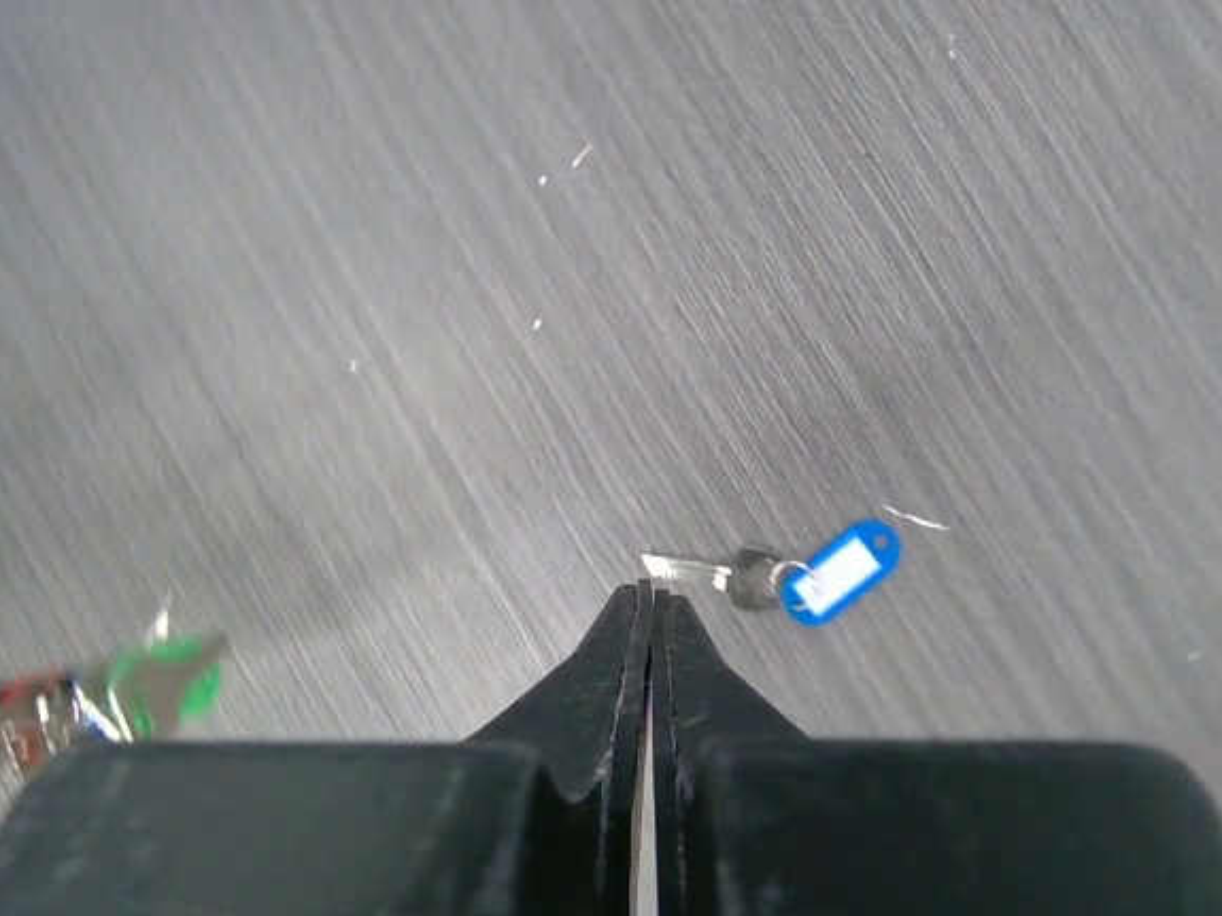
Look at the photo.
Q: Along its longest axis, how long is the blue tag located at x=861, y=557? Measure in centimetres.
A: roughly 4.9 centimeters
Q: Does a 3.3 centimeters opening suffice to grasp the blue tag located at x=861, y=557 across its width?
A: yes
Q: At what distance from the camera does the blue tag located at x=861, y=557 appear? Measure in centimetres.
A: roughly 30.4 centimeters
